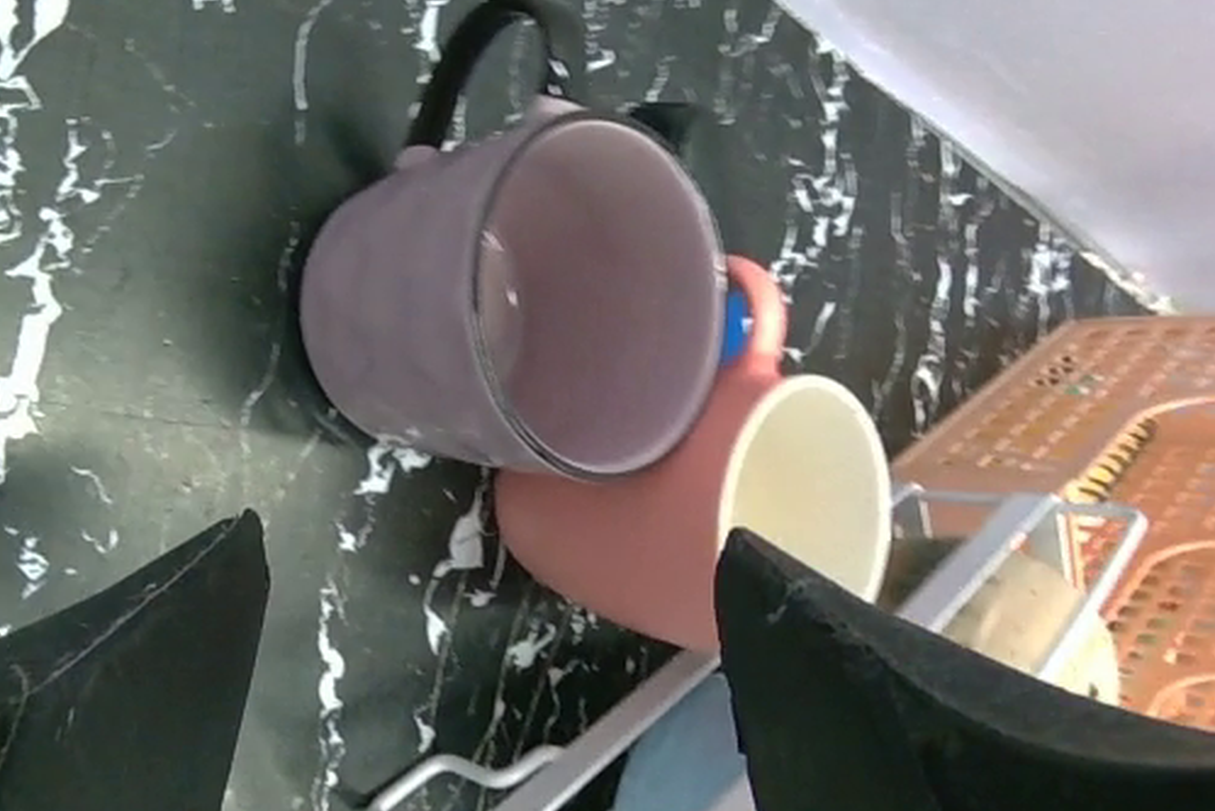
| width (the mauve mug at (510, 305)) | 0.100m. |
